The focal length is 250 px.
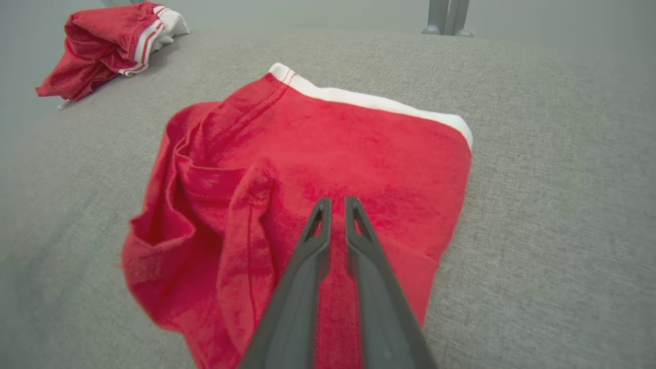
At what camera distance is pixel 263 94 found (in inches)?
6.67

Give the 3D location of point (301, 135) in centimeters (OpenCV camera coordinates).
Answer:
(-1.7, -3.0, 15.6)

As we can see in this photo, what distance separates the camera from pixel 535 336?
11.2 centimetres

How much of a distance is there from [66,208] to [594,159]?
0.429 meters

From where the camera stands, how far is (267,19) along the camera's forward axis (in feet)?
2.330

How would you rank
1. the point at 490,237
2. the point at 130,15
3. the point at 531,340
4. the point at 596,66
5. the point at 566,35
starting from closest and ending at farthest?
the point at 531,340
the point at 490,237
the point at 596,66
the point at 130,15
the point at 566,35

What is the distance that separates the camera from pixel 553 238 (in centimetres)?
13.2

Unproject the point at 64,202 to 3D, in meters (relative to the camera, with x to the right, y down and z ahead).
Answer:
(-0.258, 0.018, 0.237)

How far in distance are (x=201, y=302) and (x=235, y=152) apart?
0.085m

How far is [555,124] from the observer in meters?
0.174

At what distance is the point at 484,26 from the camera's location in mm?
488

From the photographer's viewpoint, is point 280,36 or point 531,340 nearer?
point 531,340

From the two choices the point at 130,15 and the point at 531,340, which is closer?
the point at 531,340

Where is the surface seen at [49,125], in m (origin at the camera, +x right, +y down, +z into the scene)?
(-0.409, -0.087, 0.350)

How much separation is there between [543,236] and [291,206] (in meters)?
0.137

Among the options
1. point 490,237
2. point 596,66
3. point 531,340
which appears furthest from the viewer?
point 596,66

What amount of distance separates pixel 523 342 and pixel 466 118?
14.6 centimetres

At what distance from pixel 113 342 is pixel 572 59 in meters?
0.425

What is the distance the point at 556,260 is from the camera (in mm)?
127

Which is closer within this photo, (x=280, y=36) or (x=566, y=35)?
(x=280, y=36)

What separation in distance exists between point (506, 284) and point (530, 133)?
0.364 ft

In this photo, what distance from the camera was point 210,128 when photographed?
0.154m

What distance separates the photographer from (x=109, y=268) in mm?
184
